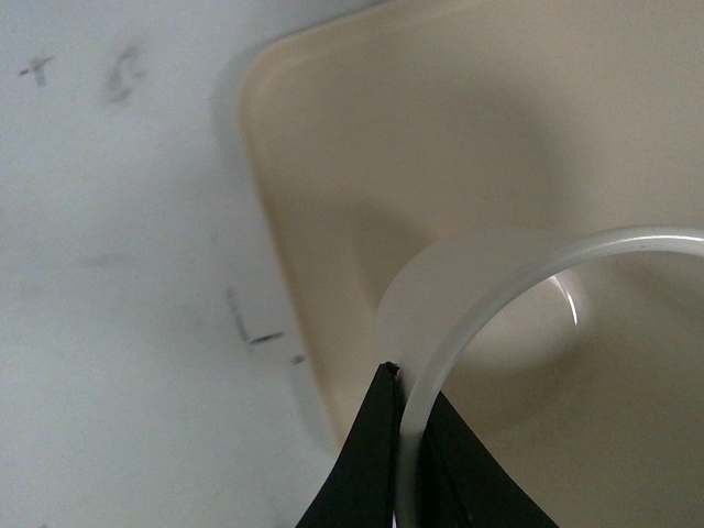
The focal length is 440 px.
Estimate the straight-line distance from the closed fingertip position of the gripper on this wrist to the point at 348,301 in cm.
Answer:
10.8

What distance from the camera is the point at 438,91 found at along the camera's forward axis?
0.208 meters

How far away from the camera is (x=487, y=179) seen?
206mm

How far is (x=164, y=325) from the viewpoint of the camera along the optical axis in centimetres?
21.6

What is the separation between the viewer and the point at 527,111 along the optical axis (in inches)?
8.07

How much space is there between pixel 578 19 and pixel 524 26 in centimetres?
2.5

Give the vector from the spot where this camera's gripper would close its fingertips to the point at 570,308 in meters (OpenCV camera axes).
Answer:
(0.080, -0.006, 0.075)

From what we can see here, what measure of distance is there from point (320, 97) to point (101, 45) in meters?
0.115

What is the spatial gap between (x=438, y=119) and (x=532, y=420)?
13.9 centimetres

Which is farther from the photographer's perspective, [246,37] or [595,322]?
[246,37]

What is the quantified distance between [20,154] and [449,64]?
219 mm

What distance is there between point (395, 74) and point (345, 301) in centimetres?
11.1

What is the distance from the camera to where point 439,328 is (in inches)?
3.23

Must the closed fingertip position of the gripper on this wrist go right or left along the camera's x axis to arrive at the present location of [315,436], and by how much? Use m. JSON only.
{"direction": "left", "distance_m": 0.026}

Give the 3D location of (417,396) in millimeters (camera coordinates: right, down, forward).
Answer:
(12, 22, 78)

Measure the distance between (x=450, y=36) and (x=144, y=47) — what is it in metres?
0.151

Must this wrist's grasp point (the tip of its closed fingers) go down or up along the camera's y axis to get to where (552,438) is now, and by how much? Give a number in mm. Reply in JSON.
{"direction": "down", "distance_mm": 41}

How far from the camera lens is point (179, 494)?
21.6 centimetres

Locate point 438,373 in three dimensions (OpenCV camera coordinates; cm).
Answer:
(1.5, 1.8, 7.6)

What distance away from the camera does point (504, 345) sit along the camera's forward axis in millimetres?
183

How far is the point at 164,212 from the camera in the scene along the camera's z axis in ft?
0.709

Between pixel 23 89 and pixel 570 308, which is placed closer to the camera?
pixel 570 308

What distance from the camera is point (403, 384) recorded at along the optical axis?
90mm

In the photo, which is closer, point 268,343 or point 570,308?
point 570,308

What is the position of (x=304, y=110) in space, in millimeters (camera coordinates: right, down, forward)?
(-23, -77, 211)
